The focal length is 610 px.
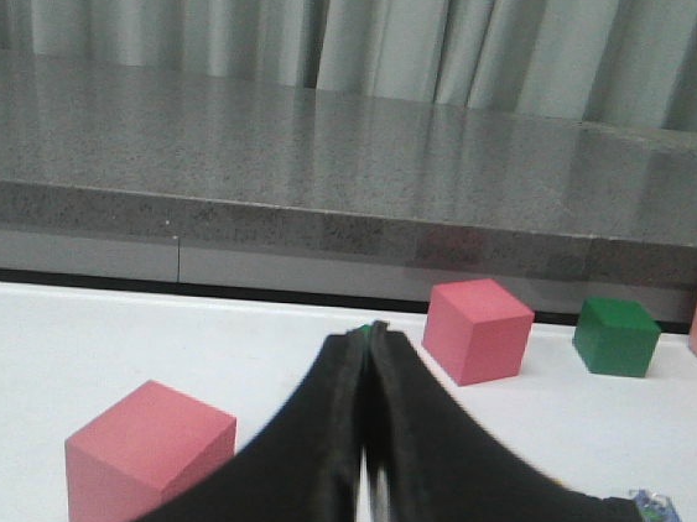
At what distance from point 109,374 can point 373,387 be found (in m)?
0.394

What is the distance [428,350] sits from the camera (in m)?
0.524

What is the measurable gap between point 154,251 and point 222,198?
0.274 ft

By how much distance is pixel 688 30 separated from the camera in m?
1.088

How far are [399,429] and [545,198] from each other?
0.604 metres

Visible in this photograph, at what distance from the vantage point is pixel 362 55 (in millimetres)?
1121

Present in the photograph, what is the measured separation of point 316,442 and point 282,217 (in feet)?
1.506

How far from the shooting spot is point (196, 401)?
1.139 feet

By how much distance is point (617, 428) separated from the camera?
0.461 m

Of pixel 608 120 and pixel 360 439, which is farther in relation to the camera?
pixel 608 120

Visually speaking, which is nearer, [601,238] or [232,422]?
[232,422]

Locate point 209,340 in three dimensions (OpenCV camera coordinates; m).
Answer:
(-0.114, 0.065, 0.508)

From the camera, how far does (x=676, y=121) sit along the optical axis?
46.70 inches

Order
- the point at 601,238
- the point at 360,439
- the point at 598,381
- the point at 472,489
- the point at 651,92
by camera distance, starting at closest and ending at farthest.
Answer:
the point at 472,489
the point at 360,439
the point at 598,381
the point at 601,238
the point at 651,92

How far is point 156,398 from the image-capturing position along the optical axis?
0.346 metres

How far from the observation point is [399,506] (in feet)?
0.230

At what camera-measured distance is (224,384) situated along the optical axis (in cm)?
46.0

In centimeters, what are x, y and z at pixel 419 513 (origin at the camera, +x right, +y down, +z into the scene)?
(0.7, 2.6, 6.3)

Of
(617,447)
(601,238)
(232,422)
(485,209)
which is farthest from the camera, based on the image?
(485,209)

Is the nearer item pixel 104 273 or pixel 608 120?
pixel 104 273

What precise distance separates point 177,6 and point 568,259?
0.863 m

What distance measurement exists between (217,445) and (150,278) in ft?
0.920

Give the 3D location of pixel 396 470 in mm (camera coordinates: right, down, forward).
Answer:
(6, 26, 77)
